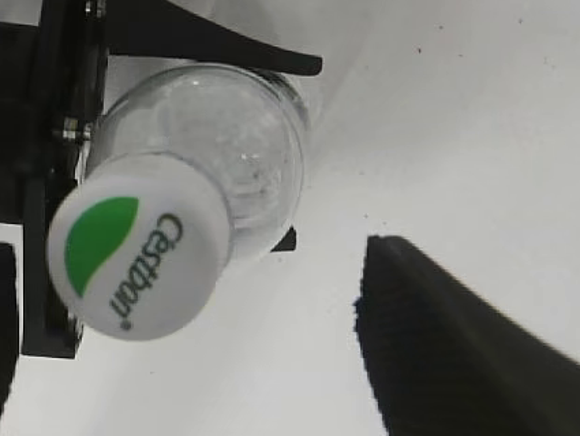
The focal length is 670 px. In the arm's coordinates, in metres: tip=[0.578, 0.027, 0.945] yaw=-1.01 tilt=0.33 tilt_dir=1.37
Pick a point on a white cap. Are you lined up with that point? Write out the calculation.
White cap: pixel (141, 243)
Spot straight below the gripper: (190, 290)
Offset right in the picture ≈ -0.008 m
Offset up in the picture ≈ 0.010 m
Picture right, in the arm's axes = (cos(yaw), sin(yaw)) = (cos(-1.01), sin(-1.01)) = (0.532, -0.847)
Picture up, in the arm's axes = (-sin(yaw), cos(yaw)) = (0.847, 0.532)
Move = offset right * picture right + offset up * picture up = -0.008 * (0.532, -0.847) + 0.010 * (0.847, 0.532) = (0.004, 0.012) m
New position = tip + move = (0.578, 0.027) + (0.004, 0.012) = (0.582, 0.039) m
Length of the move = sqrt(0.004^2 + 0.012^2) = 0.013 m
Lined up (within 0.02 m)? 0.013 < 0.02, so yes
